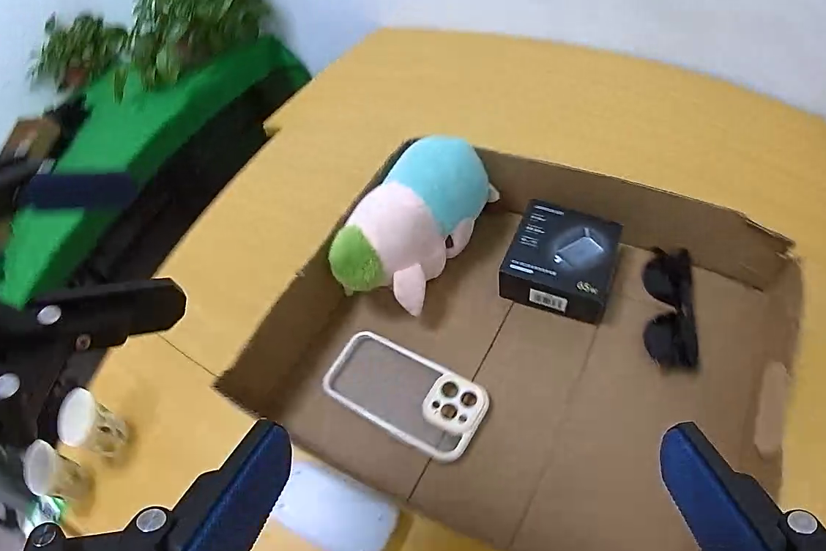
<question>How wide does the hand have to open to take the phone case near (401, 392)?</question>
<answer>78 millimetres</answer>
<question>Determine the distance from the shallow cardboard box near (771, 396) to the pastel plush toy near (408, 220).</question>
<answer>345 millimetres</answer>
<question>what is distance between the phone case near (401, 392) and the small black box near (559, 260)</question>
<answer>189 millimetres</answer>
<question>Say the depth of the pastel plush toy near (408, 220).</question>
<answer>398 millimetres</answer>
